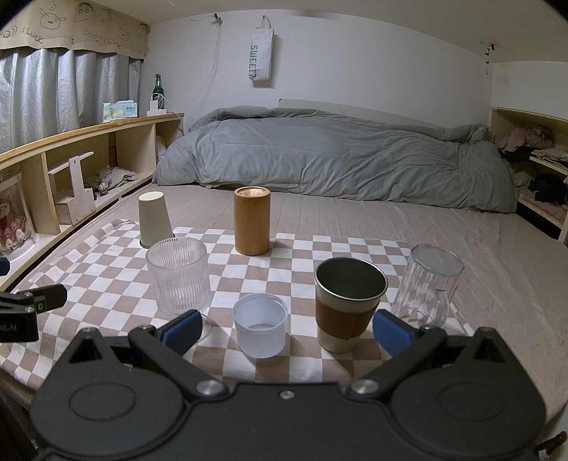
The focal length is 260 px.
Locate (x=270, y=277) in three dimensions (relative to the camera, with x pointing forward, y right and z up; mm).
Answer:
(454, -32, -54)

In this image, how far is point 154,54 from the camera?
3.740ft

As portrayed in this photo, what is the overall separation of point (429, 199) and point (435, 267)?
1.003m

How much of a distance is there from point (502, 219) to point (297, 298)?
1.256m

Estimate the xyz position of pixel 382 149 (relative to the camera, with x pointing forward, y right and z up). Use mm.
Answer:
(1188, 458, 475)

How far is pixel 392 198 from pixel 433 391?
118.1 cm

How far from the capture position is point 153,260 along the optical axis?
0.275 metres

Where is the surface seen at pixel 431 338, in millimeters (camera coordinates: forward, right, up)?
(77, 49, -31)

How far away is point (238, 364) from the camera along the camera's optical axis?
0.972 feet

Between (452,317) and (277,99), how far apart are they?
1368mm

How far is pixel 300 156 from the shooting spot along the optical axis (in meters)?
1.108

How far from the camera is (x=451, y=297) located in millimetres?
274

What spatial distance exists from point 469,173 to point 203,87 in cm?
155.2

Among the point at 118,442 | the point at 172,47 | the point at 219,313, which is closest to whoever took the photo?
the point at 118,442

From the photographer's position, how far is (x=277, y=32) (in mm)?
1112

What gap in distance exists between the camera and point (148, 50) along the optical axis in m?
1.122

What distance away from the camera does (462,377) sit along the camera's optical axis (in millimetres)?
52

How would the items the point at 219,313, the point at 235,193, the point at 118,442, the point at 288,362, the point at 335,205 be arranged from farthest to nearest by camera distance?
1. the point at 335,205
2. the point at 235,193
3. the point at 219,313
4. the point at 288,362
5. the point at 118,442

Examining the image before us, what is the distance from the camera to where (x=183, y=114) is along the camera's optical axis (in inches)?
52.34

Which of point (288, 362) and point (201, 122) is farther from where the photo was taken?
point (201, 122)

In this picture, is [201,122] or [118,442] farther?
[201,122]

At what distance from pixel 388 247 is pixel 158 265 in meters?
0.477

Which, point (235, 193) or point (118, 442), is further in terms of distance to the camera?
point (235, 193)
